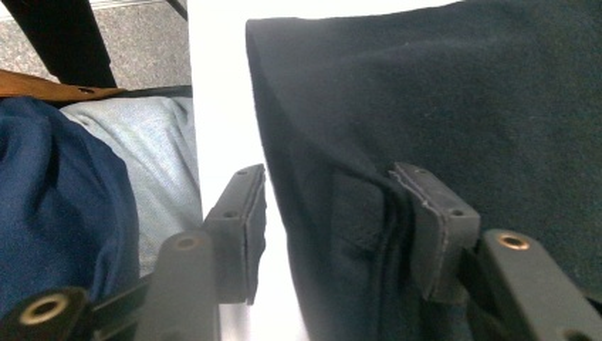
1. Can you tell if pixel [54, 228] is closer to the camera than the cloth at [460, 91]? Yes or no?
No.
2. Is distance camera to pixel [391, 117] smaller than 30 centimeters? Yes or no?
Yes.
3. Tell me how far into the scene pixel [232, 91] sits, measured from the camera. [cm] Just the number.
12.3
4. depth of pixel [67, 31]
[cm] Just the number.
30.1
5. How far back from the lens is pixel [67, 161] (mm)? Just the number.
199
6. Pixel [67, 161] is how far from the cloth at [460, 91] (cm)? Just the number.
23.0
